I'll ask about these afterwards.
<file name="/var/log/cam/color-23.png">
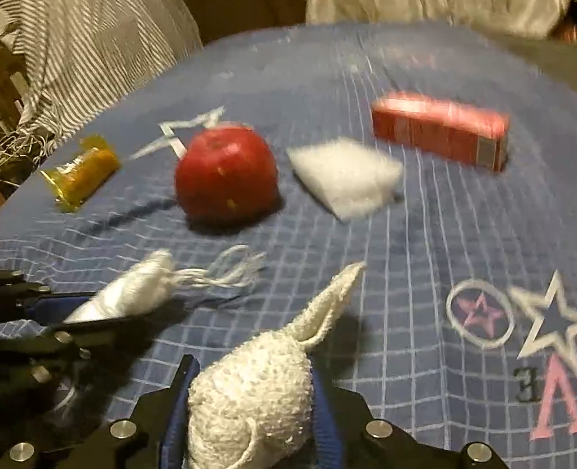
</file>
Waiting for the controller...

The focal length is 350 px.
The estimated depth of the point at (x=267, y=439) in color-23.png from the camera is 0.086 meters.
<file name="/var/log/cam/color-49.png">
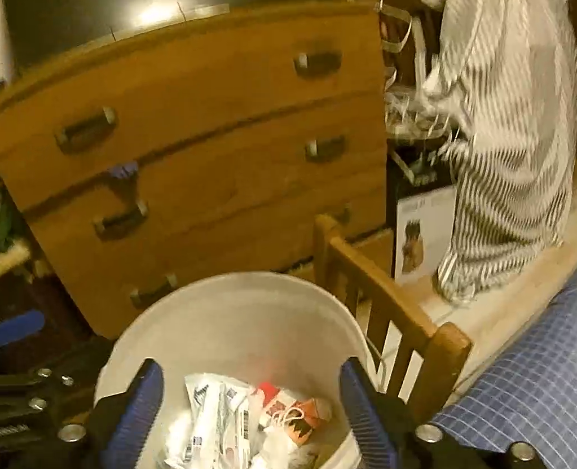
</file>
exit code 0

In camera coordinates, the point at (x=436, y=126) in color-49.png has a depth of 0.853 meters.
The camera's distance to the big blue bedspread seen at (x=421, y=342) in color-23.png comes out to 0.147 meters.
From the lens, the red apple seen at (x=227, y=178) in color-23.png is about 0.217 meters away.
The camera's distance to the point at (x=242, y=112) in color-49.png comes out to 0.572 meters.
